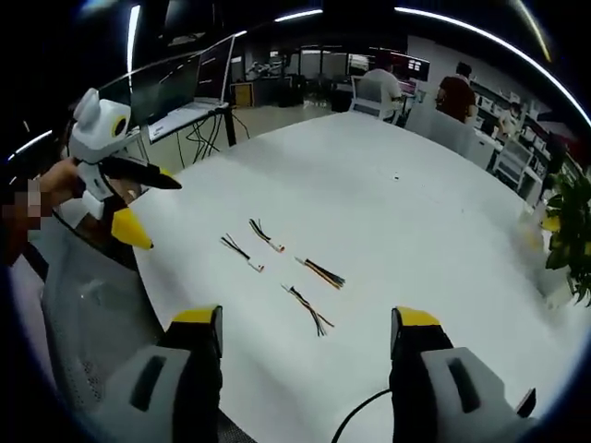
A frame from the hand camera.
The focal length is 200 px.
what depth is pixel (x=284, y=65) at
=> Approx. 3.608m
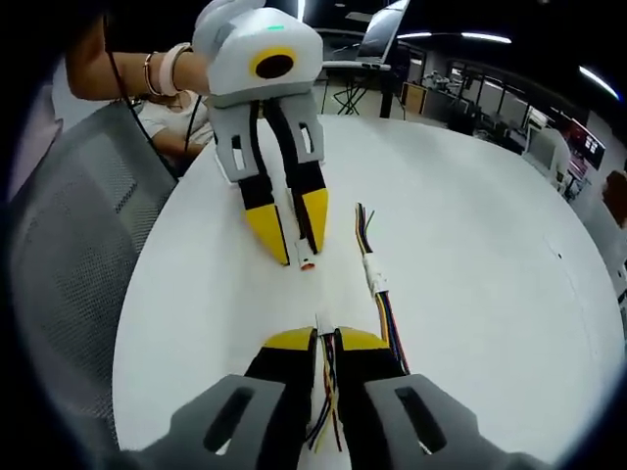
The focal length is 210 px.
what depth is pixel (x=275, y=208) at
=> Approx. 0.140m
